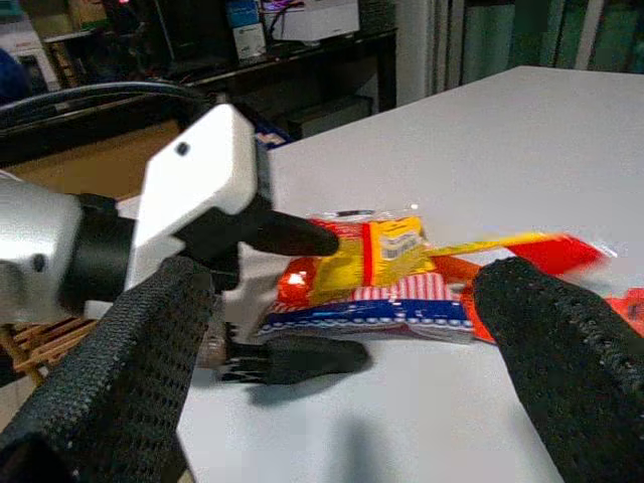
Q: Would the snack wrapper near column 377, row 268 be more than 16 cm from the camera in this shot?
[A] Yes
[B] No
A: [A] Yes
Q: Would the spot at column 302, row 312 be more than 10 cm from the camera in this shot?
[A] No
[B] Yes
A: [B] Yes
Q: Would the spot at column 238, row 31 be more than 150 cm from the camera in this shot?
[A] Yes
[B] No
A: [B] No
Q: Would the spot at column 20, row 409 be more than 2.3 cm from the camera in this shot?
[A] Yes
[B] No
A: [A] Yes
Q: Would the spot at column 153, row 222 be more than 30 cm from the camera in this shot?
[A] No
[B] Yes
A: [A] No
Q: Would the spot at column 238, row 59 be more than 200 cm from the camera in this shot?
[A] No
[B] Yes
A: [A] No
